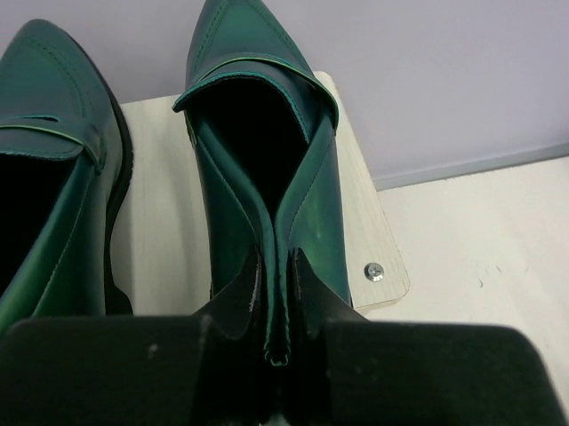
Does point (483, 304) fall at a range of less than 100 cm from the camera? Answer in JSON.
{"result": true}
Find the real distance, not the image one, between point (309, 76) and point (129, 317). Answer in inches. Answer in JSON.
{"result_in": 7.1}
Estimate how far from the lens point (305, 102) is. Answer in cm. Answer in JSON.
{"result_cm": 18.1}
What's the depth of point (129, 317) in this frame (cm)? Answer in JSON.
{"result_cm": 3.5}
